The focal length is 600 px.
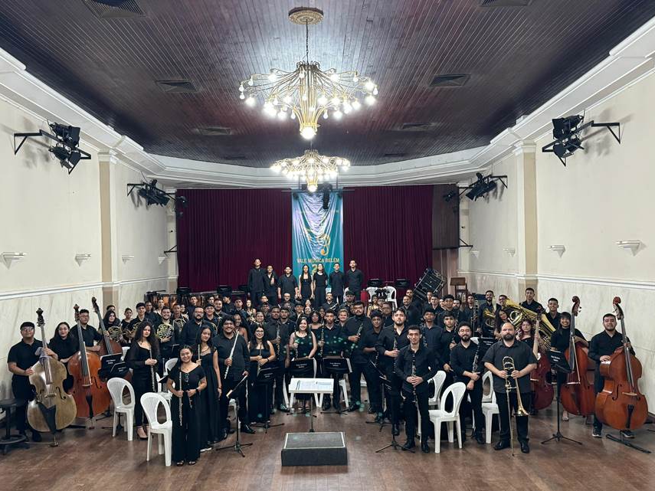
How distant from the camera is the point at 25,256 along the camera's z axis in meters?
9.03

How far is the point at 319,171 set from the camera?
41.4 ft

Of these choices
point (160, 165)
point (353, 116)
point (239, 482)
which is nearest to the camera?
point (239, 482)

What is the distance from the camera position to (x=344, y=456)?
689 cm

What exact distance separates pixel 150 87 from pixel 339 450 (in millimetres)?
6441

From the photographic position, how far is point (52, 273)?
32.8ft

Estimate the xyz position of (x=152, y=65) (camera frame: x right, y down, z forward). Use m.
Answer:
(-2.54, -2.62, 8.63)

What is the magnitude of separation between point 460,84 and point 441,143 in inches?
213

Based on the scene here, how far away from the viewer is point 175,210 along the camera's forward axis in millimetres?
18983

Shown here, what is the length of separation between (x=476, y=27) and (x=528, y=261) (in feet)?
20.7

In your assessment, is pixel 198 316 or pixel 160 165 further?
pixel 160 165

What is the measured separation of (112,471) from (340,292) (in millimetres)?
9832

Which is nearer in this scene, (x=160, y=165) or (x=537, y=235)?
(x=537, y=235)

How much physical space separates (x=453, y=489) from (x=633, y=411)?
2.58m

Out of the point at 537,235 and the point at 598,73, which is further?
the point at 537,235

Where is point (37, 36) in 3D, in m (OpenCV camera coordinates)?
(-3.60, -2.60, 7.34)

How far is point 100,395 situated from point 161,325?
1.74 metres

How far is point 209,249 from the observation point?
63.6 ft

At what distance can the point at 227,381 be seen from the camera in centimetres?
799

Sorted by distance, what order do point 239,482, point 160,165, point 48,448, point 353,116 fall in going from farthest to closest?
point 160,165
point 353,116
point 48,448
point 239,482

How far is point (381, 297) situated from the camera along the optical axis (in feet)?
50.7

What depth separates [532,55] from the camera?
8.60 metres

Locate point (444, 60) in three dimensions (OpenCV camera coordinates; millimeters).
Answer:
(1699, -2690, 8707)
